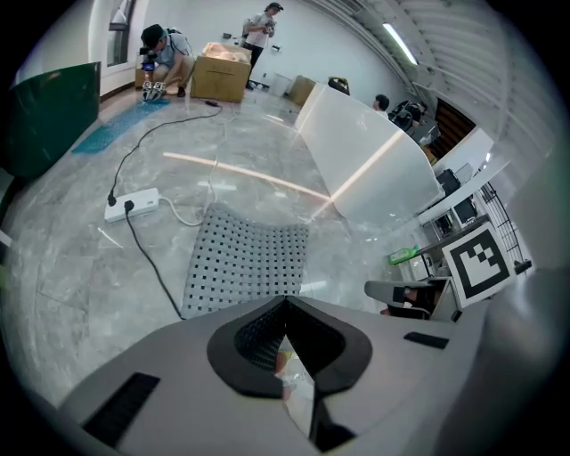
[INFO] dist the spot at pixel (354, 116) to the mat at (245, 264): 107.2 cm
[INFO] estimated depth of the mat at (245, 264): 43.3 cm
[INFO] nearest to cam (the spot at pixel (333, 158)|the spot at pixel (222, 278)): The spot at pixel (222, 278)
[INFO] lens-to-spot at pixel (354, 116) distance: 66.9 cm
[INFO] the spot at pixel (166, 291) range from camera: 30.2 cm
